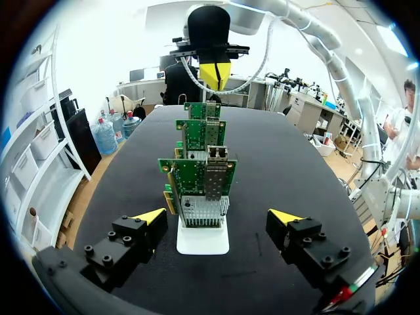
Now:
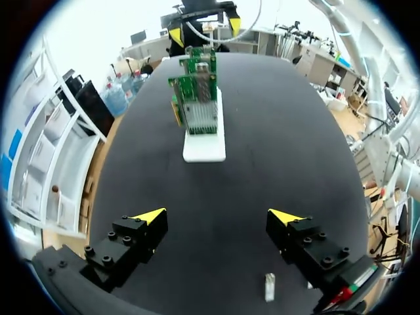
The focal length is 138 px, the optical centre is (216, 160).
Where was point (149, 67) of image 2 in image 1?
[142, 110]
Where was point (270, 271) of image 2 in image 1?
out of view
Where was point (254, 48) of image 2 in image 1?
[244, 99]
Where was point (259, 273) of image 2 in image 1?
out of view
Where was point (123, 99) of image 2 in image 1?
[113, 139]
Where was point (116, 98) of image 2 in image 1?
[106, 136]
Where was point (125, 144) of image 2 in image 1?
[104, 211]
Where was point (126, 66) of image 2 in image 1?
[120, 104]
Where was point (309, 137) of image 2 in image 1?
[317, 207]
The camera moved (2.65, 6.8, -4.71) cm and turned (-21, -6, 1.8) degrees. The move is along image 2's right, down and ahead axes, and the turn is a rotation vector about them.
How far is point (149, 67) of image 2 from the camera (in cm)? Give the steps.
In image 1: (142, 110)
Lens distortion: too large to triangulate
Depth: about 157.1 cm
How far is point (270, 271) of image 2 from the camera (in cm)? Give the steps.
In image 1: out of view, so can't triangulate
Depth: about 15.5 cm
